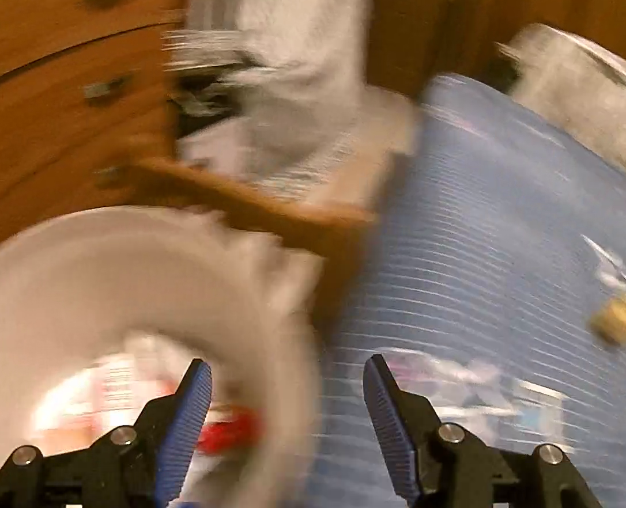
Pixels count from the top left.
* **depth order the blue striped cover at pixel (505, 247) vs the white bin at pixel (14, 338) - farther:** The blue striped cover.
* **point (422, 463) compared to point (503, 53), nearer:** Point (422, 463).
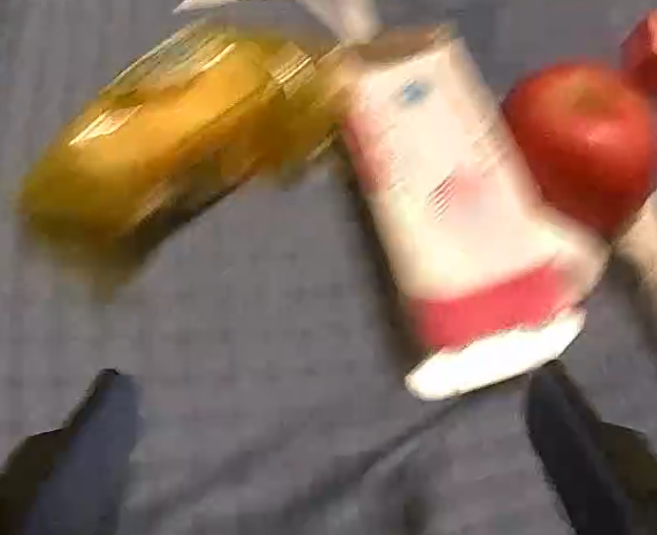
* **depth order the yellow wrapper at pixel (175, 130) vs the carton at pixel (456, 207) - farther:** The carton.
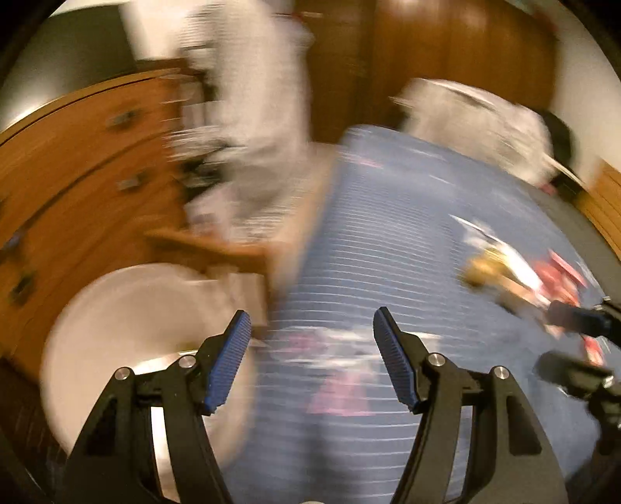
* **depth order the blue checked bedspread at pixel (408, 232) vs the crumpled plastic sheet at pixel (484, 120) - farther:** The crumpled plastic sheet.
